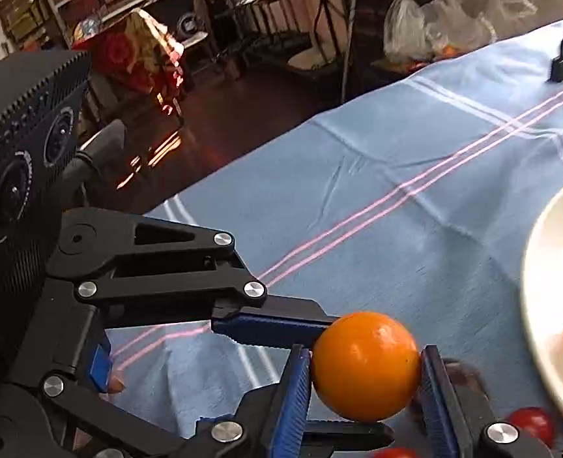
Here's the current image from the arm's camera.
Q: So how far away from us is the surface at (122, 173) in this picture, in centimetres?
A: 269.2 cm
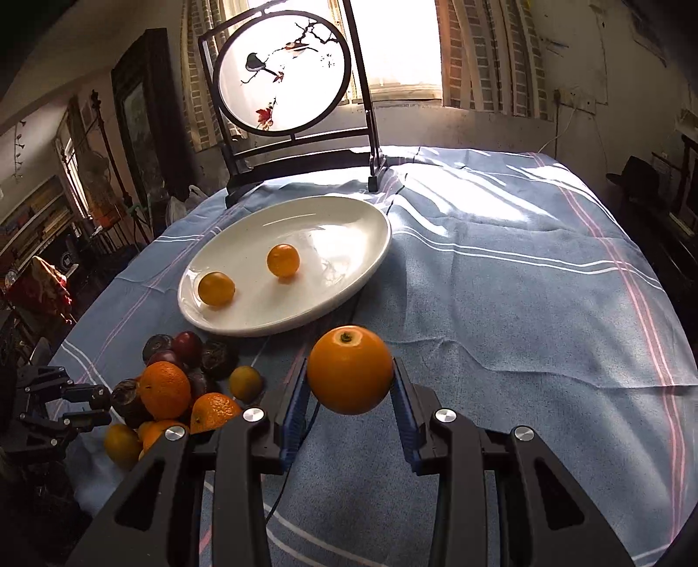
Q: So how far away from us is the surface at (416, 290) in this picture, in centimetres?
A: 22.5 cm
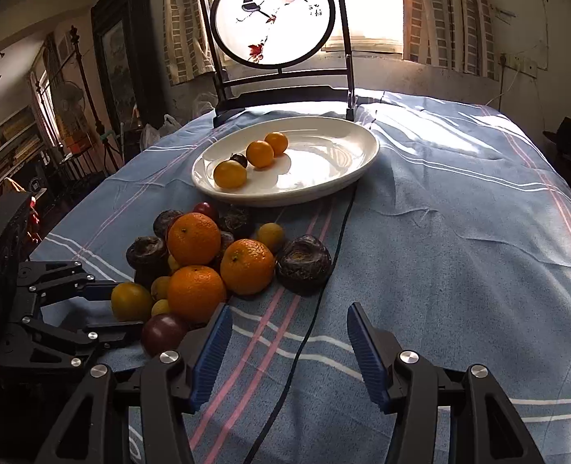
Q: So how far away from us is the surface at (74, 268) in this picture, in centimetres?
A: 17.8 cm
